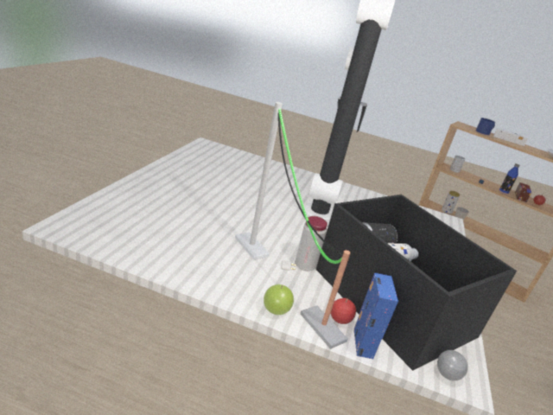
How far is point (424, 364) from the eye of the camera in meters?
0.933

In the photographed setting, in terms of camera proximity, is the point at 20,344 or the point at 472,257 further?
the point at 20,344

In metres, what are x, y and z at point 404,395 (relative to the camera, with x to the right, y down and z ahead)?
(0.577, 0.844, 1.827)

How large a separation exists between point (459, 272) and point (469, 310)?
0.565 ft

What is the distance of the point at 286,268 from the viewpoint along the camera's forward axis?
3.758ft

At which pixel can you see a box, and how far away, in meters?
(374,316), 0.863 meters

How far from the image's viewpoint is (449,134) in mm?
2661

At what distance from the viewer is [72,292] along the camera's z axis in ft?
6.626

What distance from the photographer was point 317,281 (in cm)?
113.5

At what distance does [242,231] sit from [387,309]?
569 mm

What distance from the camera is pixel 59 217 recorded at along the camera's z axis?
3.869 feet

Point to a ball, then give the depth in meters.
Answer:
(452, 365), 0.877 meters

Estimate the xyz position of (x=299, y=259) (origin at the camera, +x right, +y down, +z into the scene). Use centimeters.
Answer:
(6.6, 14.7, 115.6)

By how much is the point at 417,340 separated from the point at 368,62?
2.650 feet

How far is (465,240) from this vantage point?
1.040m

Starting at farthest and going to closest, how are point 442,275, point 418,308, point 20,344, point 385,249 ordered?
point 20,344, point 442,275, point 385,249, point 418,308

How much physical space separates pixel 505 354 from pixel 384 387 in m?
0.816

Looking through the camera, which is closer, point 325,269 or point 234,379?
point 325,269

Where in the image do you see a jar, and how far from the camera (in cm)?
(308,245), 112.2 cm

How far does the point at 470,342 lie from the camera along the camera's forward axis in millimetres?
1027
